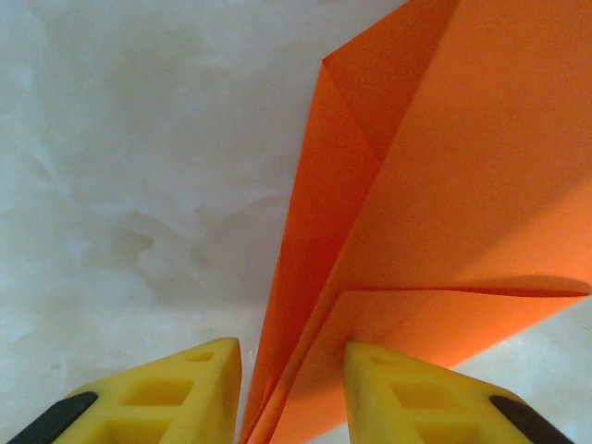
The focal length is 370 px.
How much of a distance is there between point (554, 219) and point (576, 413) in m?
0.08

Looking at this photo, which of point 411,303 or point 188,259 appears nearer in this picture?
point 411,303

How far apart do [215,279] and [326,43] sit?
77mm

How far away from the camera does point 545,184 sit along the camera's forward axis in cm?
8.3

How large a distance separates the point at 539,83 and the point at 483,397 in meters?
0.06

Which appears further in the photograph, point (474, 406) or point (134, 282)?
point (134, 282)

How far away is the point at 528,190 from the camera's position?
0.271 ft

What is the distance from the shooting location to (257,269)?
0.12 m

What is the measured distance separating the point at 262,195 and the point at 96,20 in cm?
6.7

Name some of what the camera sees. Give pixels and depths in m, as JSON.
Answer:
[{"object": "paper", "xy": [444, 184], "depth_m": 0.080}]

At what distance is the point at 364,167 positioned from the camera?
100mm

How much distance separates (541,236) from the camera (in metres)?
0.09

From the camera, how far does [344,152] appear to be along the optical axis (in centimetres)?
10.1

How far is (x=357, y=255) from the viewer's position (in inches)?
3.29

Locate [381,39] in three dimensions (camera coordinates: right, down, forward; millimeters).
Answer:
(25, -50, 97)

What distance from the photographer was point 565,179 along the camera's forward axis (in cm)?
8.4

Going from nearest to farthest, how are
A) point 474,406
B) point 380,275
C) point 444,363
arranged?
point 474,406, point 380,275, point 444,363

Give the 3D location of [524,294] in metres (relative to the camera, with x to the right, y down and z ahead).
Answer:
(0.064, 0.019, 0.098)
